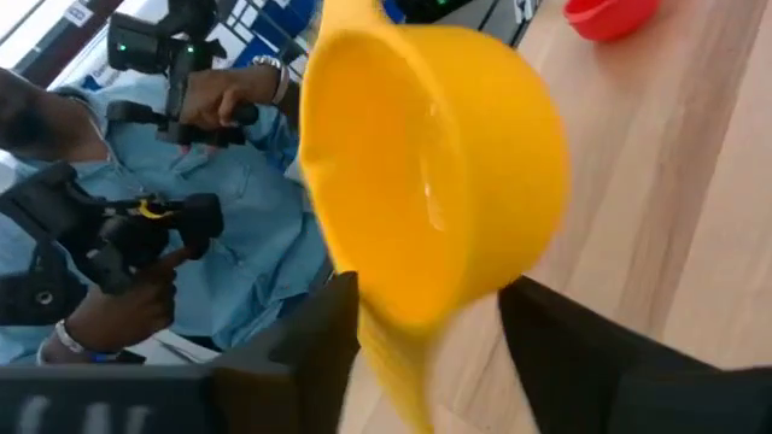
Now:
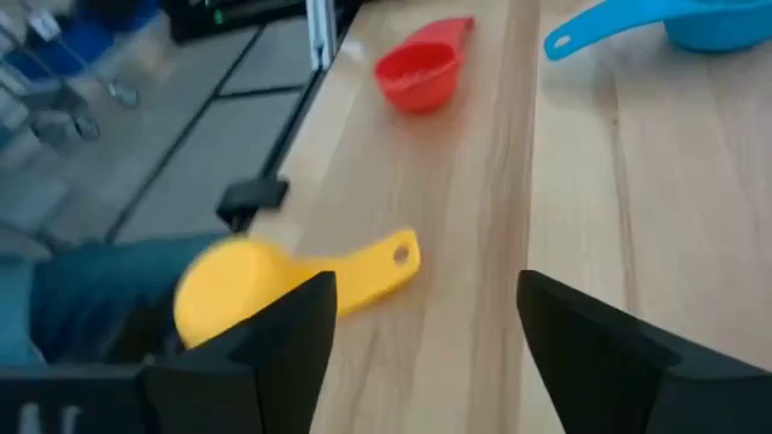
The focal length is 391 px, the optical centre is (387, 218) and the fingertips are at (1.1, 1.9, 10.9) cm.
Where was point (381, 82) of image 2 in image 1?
[570, 18]
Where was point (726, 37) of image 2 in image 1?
out of view
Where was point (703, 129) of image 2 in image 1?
out of view
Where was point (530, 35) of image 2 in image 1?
out of view
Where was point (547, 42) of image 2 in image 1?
out of view
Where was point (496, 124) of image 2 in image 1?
[705, 31]
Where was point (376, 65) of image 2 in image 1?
[567, 3]
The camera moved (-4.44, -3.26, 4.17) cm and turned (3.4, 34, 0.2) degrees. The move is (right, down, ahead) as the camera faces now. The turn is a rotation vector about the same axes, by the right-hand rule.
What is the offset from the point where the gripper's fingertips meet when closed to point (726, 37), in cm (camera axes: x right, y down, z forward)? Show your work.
Same point in image 1: out of view, so can't triangulate
Depth ≈ 21.5 cm
Right of the camera ≈ 18.9 cm
Down from the camera ≈ -10.1 cm
Offset = (right, down, depth) − fingertips = (18.9, -10.1, 21.5) − (1.1, 1.9, 10.9) = (17.8, -12.0, 10.6) cm
Between the fingers? no
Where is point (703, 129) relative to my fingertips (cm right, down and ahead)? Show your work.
Same point in image 1: out of view, so can't triangulate
Depth ≈ 19.9 cm
Right of the camera ≈ 16.3 cm
Down from the camera ≈ -4.6 cm
Offset = (right, down, depth) − fingertips = (16.3, -4.6, 19.9) − (1.1, 1.9, 10.9) = (15.2, -6.5, 9.0) cm
Between the fingers? no
